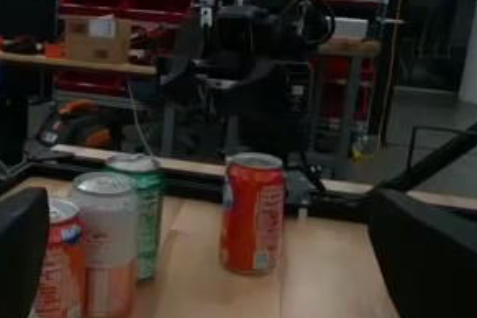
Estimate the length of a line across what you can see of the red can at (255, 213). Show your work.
True span: about 6.2 cm
Edges: (223, 211), (282, 215)
Span in pixels = sqrt((282 - 223)^2 + (215 - 211)^2) = 59 px
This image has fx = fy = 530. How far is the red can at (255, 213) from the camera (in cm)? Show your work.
Distance = focal length * true span / span in pixels = 530 * 6.2 / 59 = 55.7 cm
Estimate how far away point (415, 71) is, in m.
5.024
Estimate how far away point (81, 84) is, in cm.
330.8
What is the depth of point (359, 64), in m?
3.297
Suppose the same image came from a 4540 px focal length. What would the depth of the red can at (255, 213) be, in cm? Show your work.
Distance = focal length * true span / span in pixels = 4540 * 6.2 / 59 = 477.1 cm
